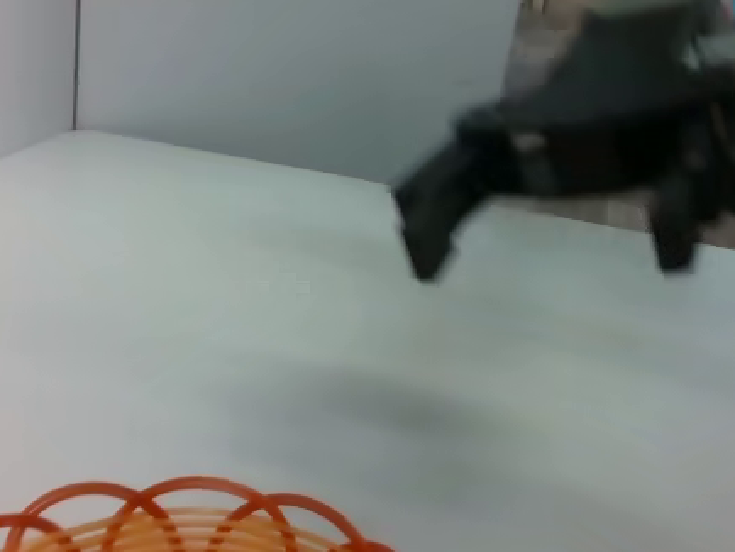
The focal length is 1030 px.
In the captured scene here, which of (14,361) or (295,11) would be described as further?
(295,11)

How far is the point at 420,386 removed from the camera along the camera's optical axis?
495 mm

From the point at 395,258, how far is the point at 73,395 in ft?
0.876

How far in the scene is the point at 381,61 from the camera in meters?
0.871

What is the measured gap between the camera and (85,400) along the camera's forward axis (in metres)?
0.442

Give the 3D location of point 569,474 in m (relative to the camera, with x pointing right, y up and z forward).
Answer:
(0.084, -0.083, 0.437)

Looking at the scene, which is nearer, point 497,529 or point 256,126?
point 497,529

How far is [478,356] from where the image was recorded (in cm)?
53.7

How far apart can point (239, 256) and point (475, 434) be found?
0.226 metres

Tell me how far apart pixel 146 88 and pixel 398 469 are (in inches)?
21.28

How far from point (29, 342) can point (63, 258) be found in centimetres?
11.2

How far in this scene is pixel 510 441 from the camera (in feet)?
1.504

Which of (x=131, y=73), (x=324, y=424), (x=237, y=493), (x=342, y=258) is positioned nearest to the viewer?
(x=237, y=493)

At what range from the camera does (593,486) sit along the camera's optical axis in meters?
0.432

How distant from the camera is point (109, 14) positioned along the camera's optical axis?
842mm

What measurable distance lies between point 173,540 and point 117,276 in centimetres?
27.9

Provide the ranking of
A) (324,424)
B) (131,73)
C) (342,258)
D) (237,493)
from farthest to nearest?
(131,73), (342,258), (324,424), (237,493)

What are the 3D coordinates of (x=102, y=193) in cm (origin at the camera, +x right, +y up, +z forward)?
(-18.3, 5.7, 70.7)

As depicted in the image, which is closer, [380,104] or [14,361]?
[14,361]

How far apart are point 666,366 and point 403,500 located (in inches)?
8.41

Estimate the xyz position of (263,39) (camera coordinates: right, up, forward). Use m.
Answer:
(-0.087, 0.197, 0.858)

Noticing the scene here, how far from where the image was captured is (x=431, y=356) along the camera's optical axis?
52.9cm

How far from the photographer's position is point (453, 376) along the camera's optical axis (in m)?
0.510
